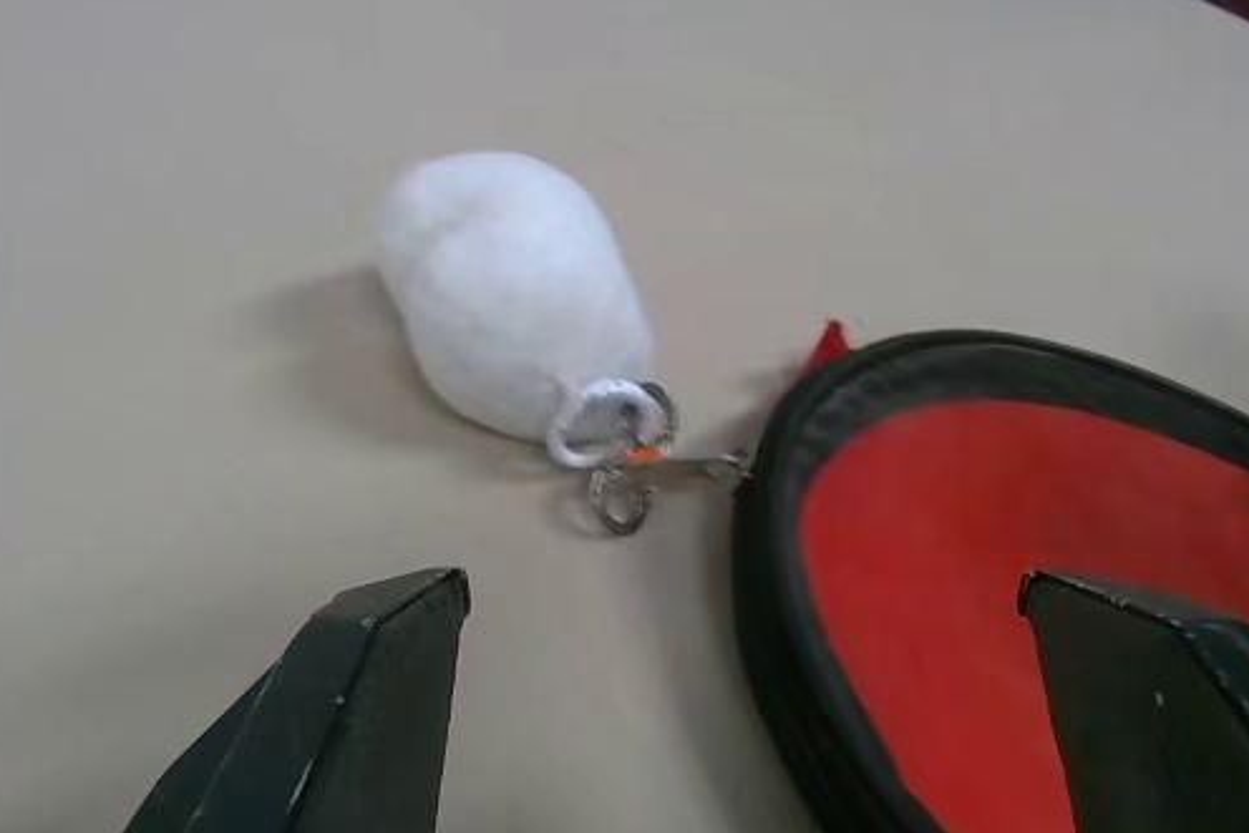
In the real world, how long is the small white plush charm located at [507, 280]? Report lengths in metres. approximately 0.064 metres
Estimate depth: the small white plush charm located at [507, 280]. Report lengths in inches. approximately 7.0 inches
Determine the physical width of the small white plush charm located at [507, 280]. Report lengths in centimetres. approximately 4.3 centimetres
